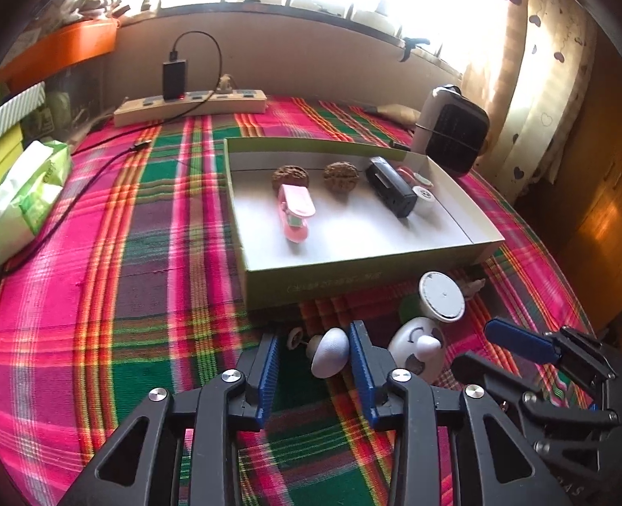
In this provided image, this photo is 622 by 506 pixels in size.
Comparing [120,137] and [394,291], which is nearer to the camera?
[394,291]

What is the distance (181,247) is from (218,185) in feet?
0.24

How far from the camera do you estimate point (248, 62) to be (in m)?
0.40

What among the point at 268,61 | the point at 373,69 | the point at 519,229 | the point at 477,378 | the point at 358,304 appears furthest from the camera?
the point at 373,69

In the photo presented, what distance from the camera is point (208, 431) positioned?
5.1 cm

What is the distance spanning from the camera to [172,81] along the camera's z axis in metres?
0.27

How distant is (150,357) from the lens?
101 millimetres

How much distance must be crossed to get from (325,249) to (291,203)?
0.04 m

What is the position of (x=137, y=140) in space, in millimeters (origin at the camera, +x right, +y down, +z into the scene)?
(-222, -147, 238)

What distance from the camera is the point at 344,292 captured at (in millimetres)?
151

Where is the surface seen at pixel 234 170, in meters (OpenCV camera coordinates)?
(-0.071, -0.077, 0.215)

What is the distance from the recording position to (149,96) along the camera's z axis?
14.69 inches

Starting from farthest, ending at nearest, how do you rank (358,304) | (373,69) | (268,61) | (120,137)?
(373,69) → (268,61) → (120,137) → (358,304)

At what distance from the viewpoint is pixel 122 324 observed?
0.11 meters

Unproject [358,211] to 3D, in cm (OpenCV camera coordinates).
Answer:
(4.2, -3.7, 21.5)

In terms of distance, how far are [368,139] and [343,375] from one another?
1.173 feet

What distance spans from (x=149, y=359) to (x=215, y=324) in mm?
43

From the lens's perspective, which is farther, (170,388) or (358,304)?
(358,304)

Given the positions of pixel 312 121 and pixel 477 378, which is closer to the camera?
pixel 477 378

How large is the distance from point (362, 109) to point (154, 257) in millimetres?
556

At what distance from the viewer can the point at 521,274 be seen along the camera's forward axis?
23.0 centimetres

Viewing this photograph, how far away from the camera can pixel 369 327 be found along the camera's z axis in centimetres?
14.3

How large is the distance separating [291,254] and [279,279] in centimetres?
5.2
